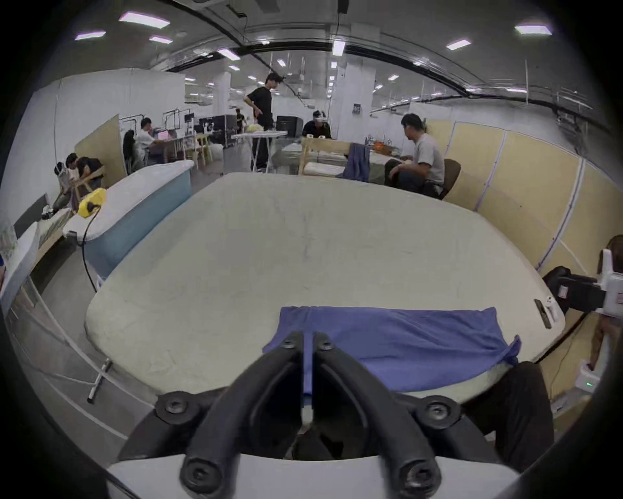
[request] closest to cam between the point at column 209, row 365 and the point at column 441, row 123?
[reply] the point at column 209, row 365
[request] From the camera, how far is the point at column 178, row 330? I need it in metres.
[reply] 0.280 meters
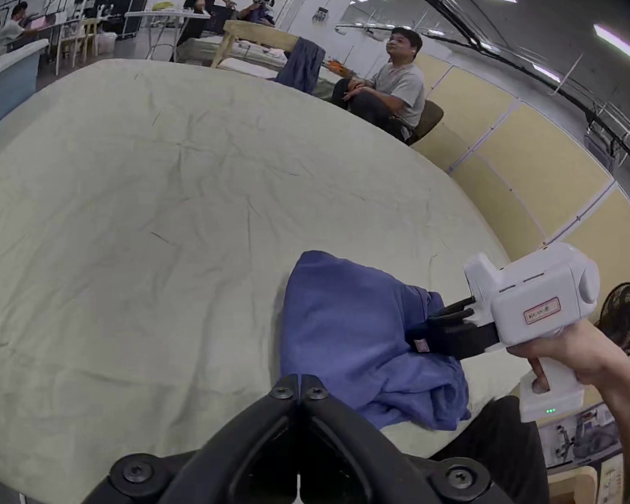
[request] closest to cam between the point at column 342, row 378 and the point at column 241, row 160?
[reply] the point at column 342, row 378
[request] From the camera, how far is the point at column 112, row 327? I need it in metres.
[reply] 0.143 meters
